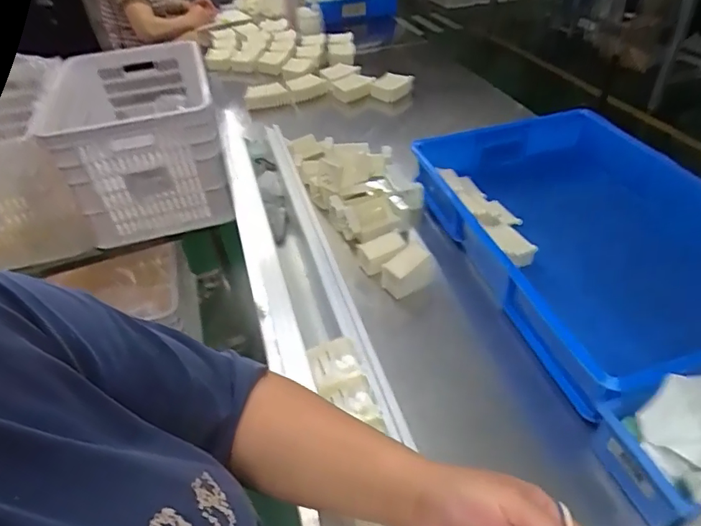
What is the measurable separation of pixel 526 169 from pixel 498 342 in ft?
1.69

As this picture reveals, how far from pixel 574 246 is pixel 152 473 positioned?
3.457 feet

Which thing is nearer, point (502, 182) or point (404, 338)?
point (404, 338)

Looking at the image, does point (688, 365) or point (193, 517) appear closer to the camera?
point (193, 517)

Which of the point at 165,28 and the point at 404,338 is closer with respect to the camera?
the point at 404,338

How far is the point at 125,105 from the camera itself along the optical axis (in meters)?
1.41

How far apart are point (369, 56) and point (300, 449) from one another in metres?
1.91

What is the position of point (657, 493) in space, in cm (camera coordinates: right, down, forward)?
(31.4, 23.6, 48.1)

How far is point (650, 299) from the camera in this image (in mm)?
957

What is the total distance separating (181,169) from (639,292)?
1.05 m

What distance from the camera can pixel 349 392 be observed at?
0.48 metres

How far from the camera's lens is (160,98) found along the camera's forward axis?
1.44 m

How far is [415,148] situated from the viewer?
1.01m

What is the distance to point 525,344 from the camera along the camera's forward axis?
0.66m

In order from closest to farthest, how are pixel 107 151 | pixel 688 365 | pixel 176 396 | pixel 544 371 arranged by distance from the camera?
pixel 176 396 → pixel 688 365 → pixel 544 371 → pixel 107 151

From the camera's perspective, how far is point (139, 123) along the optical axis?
1.06m

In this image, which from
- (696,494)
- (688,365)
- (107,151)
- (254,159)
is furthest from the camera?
(107,151)

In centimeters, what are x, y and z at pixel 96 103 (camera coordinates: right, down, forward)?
(-76.5, -48.1, 142.8)

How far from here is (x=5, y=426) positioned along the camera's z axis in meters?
0.20

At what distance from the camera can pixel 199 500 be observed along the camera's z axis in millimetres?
255

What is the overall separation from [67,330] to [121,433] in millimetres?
62

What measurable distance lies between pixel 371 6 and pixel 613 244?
83.44 inches

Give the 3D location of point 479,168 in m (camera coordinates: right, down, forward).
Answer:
(0.293, -0.215, 1.070)
